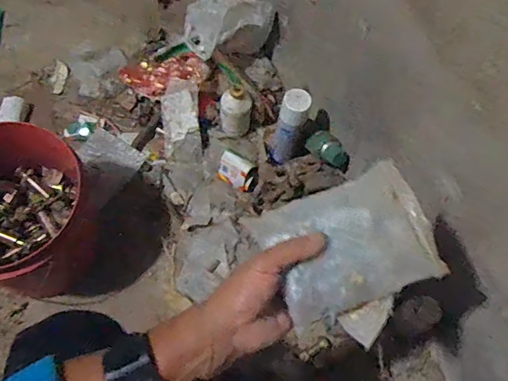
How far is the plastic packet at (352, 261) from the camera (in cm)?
40.6
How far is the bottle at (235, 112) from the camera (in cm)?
105.7
